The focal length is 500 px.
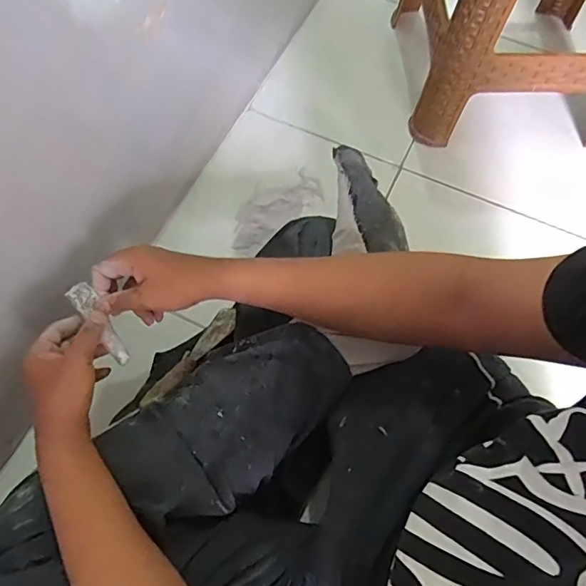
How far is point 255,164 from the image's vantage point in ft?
2.766

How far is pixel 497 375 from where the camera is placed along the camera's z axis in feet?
1.739

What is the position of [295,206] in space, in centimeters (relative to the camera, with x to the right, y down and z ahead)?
(0.4, -13.9, 80.1)

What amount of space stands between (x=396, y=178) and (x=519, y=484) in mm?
626

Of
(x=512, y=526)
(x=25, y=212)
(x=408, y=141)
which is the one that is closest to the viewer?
(x=512, y=526)

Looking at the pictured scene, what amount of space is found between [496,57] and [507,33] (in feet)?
1.208

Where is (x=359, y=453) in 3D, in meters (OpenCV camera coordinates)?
(0.067, 0.162, 0.500)

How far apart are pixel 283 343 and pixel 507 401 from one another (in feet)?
0.783

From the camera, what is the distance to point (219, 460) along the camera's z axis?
46.2 centimetres

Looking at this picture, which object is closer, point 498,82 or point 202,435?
point 202,435

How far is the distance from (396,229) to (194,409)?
30.1 centimetres

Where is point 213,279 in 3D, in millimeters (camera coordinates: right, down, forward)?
(-81, -13, 506)

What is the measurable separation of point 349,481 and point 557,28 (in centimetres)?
101.1

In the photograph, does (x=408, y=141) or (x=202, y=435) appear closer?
(x=202, y=435)

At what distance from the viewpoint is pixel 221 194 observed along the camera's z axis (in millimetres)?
827

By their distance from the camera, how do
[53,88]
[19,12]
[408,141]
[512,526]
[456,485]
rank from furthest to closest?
1. [408,141]
2. [53,88]
3. [19,12]
4. [456,485]
5. [512,526]

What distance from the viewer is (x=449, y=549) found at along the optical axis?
1.081ft

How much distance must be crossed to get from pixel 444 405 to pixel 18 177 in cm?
50.6

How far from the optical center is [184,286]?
1.666ft

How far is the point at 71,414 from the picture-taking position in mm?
432

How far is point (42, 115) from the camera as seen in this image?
19.52 inches

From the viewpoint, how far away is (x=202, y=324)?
2.386ft

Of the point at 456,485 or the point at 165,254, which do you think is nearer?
the point at 456,485
